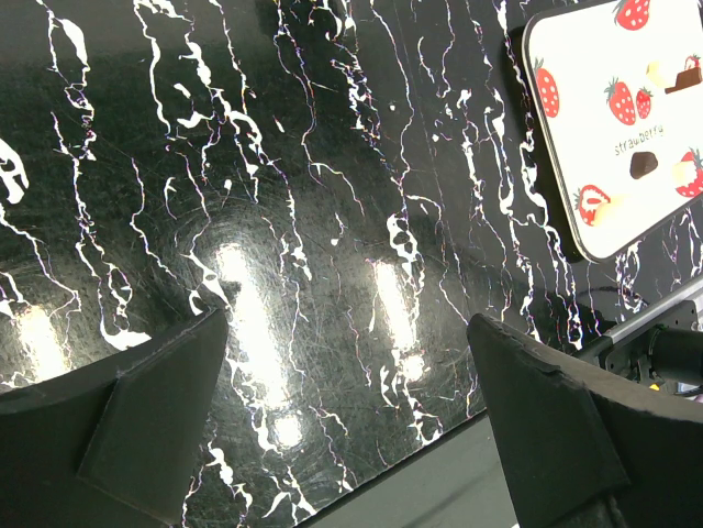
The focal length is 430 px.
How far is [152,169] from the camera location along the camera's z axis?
0.278 meters

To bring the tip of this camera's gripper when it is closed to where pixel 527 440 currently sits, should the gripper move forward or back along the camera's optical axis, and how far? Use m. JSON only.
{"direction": "back", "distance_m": 0.047}

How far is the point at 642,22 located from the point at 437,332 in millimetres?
467

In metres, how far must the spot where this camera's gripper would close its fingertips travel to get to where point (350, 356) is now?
0.202

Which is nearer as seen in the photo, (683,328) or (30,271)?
(30,271)

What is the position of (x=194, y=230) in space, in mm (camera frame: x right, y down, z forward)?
(-107, -26, 290)

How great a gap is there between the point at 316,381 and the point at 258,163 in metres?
0.169

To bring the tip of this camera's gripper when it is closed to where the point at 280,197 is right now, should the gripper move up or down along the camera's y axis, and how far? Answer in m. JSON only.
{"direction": "up", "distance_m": 0.071}

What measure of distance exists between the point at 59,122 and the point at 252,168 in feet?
0.386

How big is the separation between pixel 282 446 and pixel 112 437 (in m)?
0.259

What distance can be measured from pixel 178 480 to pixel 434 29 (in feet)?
1.308

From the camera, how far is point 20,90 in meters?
0.247

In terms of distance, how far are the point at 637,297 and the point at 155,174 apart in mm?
544

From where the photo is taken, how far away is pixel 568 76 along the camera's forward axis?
1.492 feet

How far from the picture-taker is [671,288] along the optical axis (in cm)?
55.4

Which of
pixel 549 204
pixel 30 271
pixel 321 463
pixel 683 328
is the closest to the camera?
pixel 30 271

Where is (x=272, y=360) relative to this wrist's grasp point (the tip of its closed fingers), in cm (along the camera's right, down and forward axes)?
(-5.7, 4.9, 16.6)

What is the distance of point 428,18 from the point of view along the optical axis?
378 mm

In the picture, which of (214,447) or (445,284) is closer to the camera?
(214,447)

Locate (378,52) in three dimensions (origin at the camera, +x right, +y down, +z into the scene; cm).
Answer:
(2.1, -17.9, 35.4)

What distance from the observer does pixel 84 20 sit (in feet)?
0.855

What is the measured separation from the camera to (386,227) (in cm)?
35.8

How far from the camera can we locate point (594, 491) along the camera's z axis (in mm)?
75

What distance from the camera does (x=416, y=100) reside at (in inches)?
14.64

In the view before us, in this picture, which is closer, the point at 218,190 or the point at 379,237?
the point at 218,190

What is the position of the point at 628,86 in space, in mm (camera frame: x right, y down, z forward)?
(328, -216, 503)

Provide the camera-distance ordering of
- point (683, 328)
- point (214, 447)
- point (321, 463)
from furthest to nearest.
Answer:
point (683, 328) > point (321, 463) > point (214, 447)
